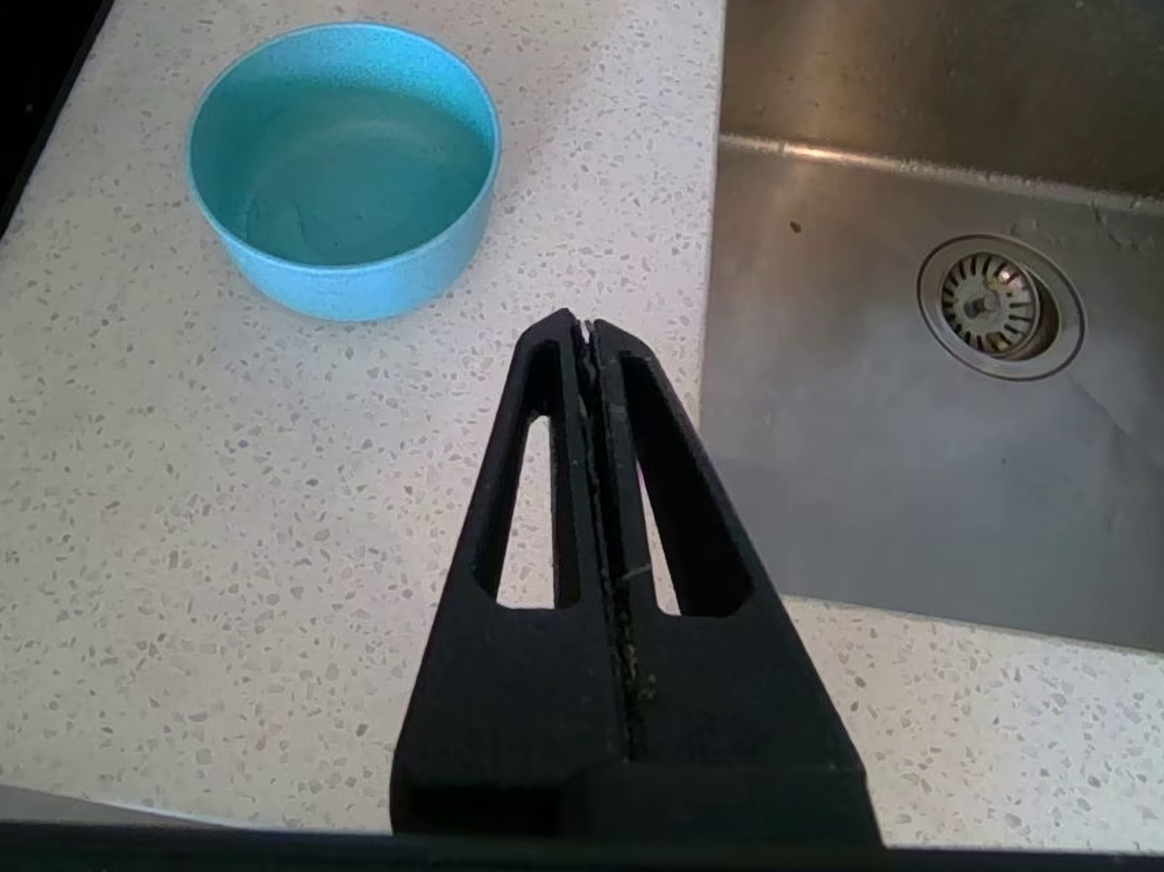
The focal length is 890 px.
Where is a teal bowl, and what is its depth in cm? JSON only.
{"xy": [342, 131], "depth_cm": 34.7}
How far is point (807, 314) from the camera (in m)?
0.47
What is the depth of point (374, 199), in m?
0.34
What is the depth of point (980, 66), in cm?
46.1
